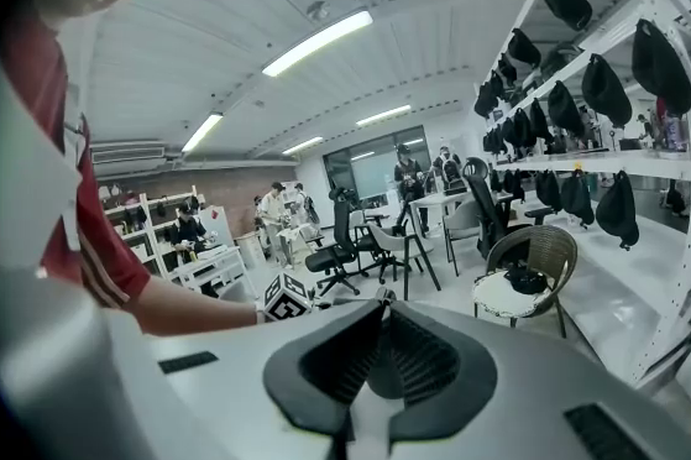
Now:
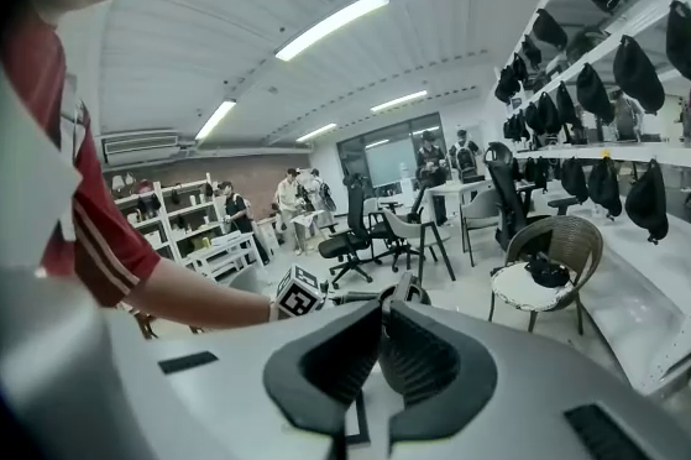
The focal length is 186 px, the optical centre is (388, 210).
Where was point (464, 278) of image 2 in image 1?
[448, 288]
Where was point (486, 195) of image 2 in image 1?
[467, 207]
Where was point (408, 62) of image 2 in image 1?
[392, 77]
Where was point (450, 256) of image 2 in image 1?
[434, 267]
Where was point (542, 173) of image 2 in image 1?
[519, 185]
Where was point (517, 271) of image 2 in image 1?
[497, 279]
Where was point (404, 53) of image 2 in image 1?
[388, 69]
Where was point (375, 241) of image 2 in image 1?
[361, 254]
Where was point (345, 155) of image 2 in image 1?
[331, 167]
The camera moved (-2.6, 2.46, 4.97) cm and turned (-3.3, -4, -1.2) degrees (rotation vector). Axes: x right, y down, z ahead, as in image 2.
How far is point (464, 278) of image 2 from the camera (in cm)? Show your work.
In image 1: (448, 288)
Lens distortion: small
Without the rotation = (448, 288) rotated by (3.3, 4, 1.2) degrees = (460, 279)
Parallax in x = 460 - 464 = -4 px, too small to triangulate
Estimated depth: about 164.9 cm
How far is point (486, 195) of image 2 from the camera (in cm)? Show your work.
In image 1: (467, 207)
Lens distortion: too large to triangulate
Estimated depth: about 150.7 cm
